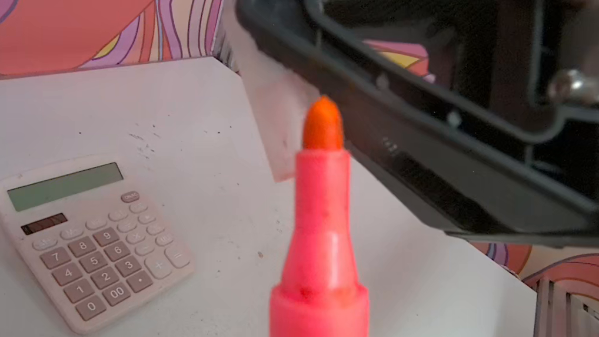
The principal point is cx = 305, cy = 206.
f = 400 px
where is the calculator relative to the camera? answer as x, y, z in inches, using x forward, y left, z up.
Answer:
(13.6, 7.4, -1.3)
